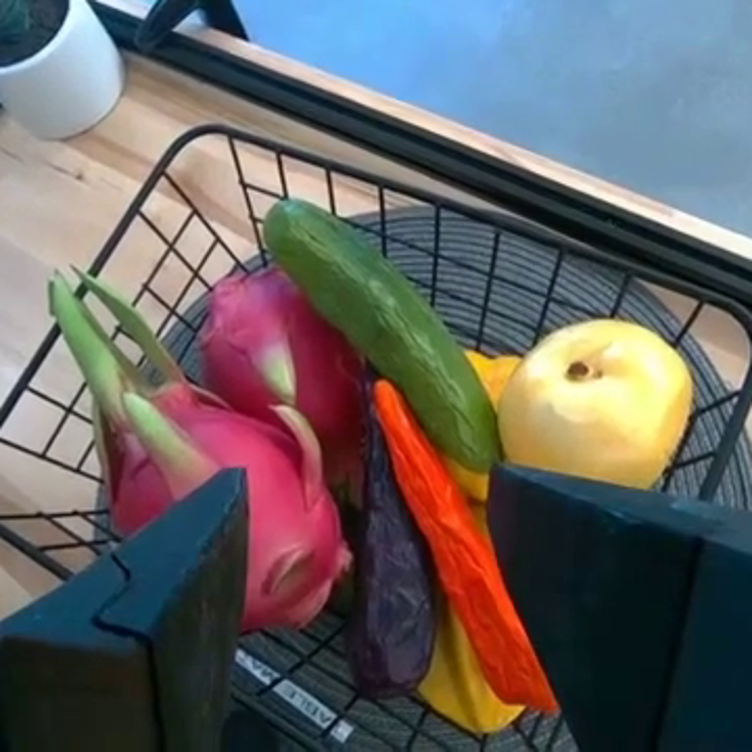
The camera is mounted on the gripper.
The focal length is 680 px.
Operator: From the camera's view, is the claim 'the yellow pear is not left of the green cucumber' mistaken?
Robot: no
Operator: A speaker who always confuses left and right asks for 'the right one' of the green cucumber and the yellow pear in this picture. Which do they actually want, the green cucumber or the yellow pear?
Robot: the green cucumber
